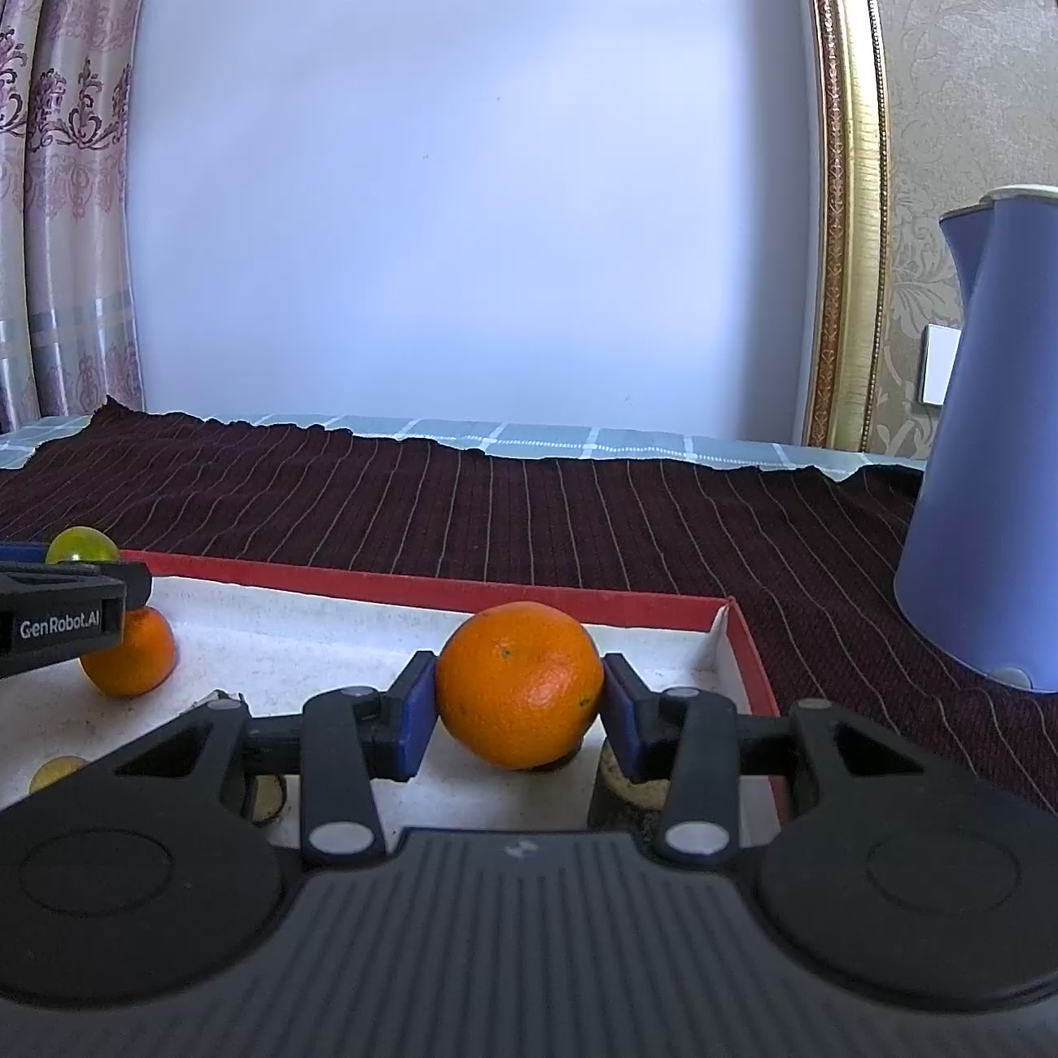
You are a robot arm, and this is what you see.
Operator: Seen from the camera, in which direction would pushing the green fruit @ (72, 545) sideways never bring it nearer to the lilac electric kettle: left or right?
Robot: left
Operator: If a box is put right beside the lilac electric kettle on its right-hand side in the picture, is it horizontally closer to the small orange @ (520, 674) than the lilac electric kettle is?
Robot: no
